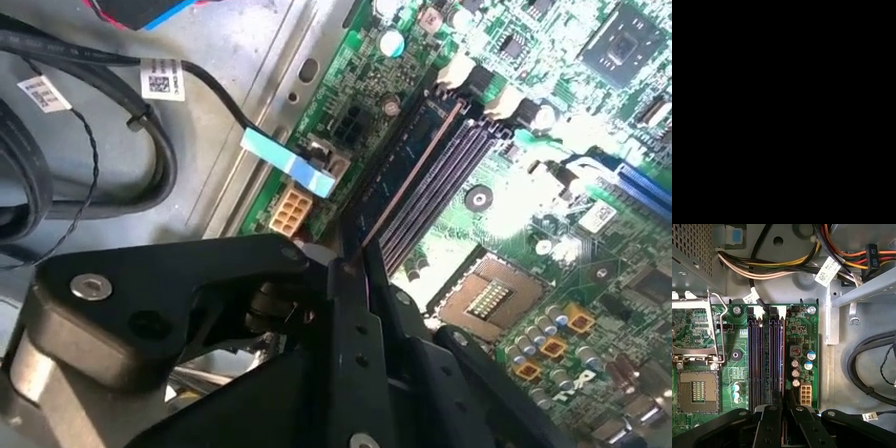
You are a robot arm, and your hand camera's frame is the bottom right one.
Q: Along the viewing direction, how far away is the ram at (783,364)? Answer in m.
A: About 0.165 m.
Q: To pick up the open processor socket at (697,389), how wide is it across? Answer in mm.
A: Close to 40 mm.
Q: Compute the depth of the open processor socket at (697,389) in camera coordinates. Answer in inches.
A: About 7.2 in from the camera.
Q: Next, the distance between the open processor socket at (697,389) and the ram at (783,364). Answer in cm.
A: I'd say 9.0 cm.
